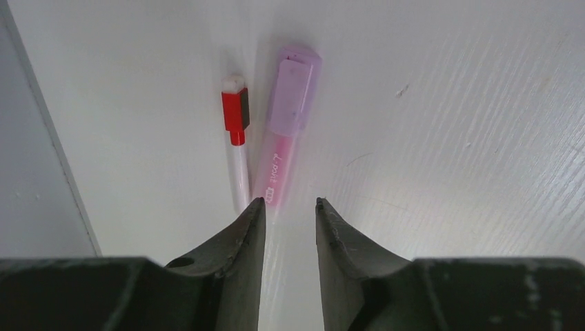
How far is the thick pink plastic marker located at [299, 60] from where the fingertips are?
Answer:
Right now, the thick pink plastic marker located at [299, 60] is 7.5 cm from the gripper tips.
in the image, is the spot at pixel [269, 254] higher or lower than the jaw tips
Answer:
The spot at pixel [269, 254] is lower in the image.
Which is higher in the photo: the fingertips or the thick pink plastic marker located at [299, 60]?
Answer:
The thick pink plastic marker located at [299, 60] is higher in the photo.
